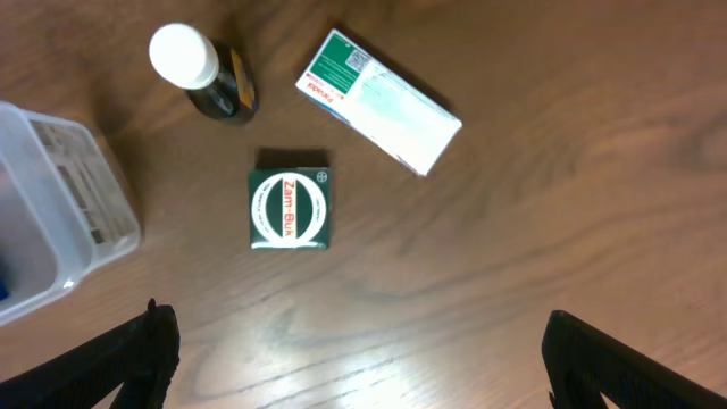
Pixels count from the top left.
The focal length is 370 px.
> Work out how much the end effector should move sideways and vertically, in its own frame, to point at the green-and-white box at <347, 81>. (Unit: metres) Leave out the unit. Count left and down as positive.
0.011, -0.040
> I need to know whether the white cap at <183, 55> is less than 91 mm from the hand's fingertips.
No
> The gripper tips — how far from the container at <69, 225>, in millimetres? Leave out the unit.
214
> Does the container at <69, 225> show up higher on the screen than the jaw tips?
Yes
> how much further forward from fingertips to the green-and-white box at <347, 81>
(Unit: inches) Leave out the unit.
8.3
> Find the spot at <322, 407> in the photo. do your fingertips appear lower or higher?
Higher
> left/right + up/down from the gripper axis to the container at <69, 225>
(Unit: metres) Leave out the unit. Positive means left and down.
0.175, 0.032
